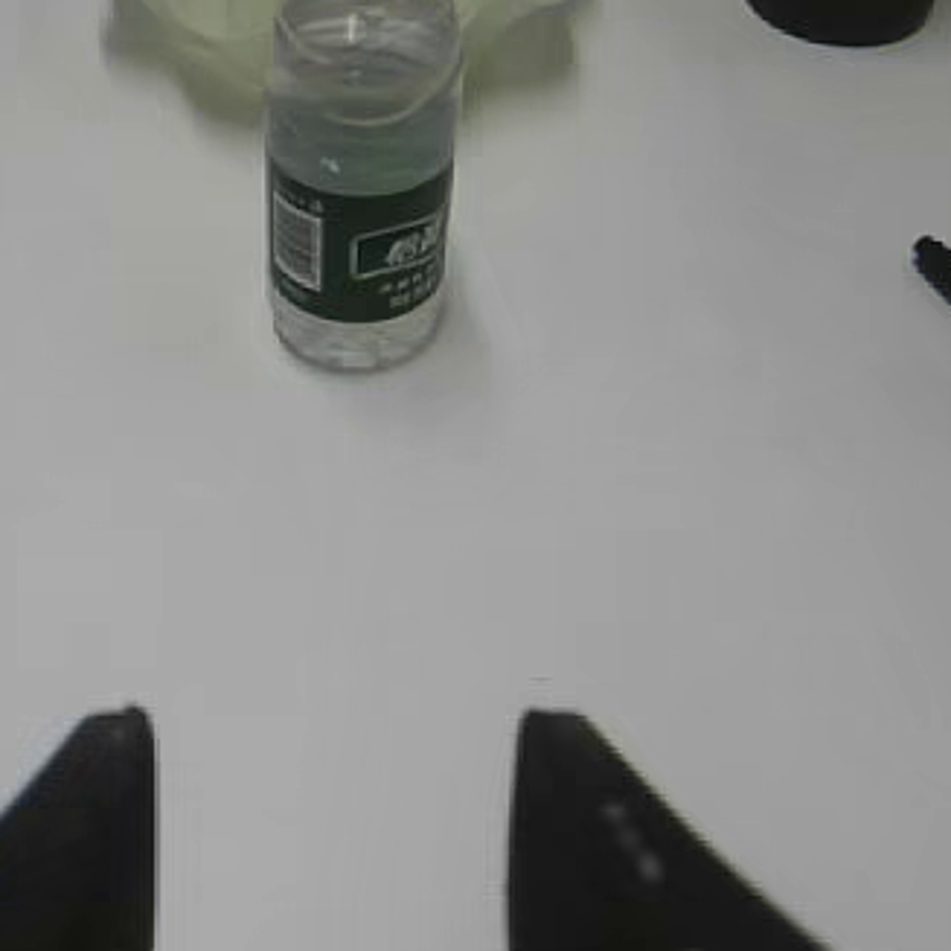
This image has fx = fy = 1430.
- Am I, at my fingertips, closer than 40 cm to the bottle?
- Yes.
